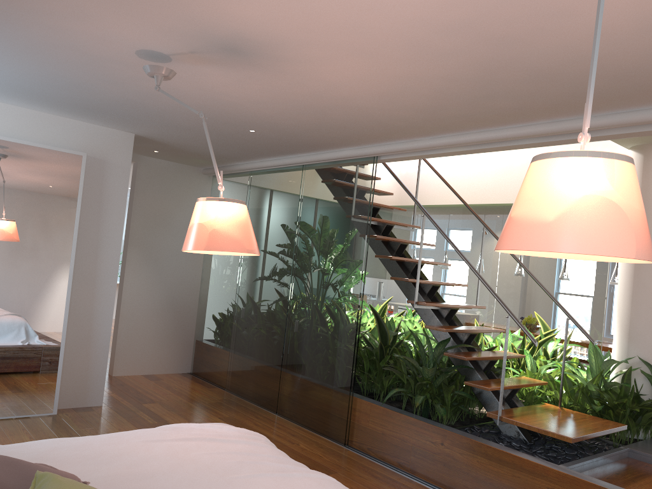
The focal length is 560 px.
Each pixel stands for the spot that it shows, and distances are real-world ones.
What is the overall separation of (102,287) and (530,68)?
12.4 feet

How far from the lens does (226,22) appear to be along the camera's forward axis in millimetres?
2349

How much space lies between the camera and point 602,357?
4364 mm

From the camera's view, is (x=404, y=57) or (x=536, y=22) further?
(x=404, y=57)

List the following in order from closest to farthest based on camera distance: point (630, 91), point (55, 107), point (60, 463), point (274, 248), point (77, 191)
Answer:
point (60, 463), point (630, 91), point (55, 107), point (77, 191), point (274, 248)

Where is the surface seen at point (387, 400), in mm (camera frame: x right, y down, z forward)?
(500, 1272, 4594)

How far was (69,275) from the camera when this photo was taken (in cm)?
449

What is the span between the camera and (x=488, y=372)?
14.0 feet

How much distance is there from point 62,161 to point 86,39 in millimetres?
1984

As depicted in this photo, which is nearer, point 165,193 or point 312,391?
point 312,391

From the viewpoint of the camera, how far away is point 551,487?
3183 millimetres

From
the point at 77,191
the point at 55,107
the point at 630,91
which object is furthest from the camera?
the point at 77,191

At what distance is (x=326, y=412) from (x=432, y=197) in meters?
3.35

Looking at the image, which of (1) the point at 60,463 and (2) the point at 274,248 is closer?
(1) the point at 60,463

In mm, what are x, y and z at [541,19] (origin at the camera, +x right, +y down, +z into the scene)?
(775, -810, 2031)

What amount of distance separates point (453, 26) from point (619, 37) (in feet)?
2.01

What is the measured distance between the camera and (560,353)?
538cm

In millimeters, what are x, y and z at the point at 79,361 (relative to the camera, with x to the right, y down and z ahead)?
(-2039, 968, 4679)

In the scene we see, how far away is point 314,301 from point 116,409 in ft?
6.22

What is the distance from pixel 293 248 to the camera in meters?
5.15

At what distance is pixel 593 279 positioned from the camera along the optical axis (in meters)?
5.51

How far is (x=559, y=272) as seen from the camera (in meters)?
5.78

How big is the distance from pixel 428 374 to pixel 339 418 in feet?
2.90
